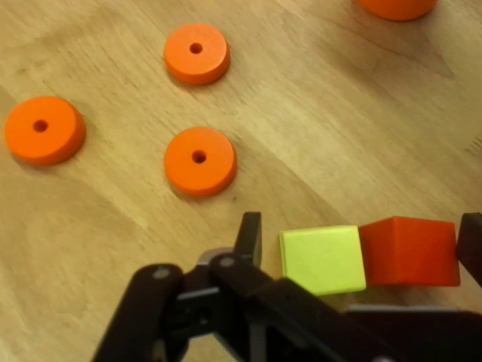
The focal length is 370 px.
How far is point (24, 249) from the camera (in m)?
0.180
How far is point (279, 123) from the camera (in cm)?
20.8
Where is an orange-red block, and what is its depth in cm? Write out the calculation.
Pixel: (407, 244)
Endpoints: (409, 217), (409, 284)
Span in pixels = 284 - 217 = 67 px
Actual span ≈ 2.9 cm
Depth = focal length * actual span / span in pixels = 370 * 2.9 / 67 = 16.0 cm
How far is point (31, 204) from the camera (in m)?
0.187
